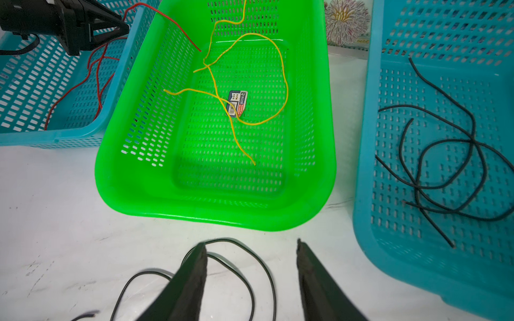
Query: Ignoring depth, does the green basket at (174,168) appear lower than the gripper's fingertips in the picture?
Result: no
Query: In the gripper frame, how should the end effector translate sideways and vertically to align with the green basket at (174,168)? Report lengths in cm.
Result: left by 12.7, then down by 6.2
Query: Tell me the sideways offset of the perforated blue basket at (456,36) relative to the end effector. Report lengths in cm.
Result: right by 31.0
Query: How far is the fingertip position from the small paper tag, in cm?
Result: 27.5
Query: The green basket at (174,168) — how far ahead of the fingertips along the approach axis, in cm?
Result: 18.6
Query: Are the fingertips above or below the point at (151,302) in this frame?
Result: above
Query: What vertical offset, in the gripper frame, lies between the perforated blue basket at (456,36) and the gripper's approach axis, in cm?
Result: up by 11.5
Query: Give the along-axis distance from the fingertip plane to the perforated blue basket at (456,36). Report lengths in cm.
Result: 25.8
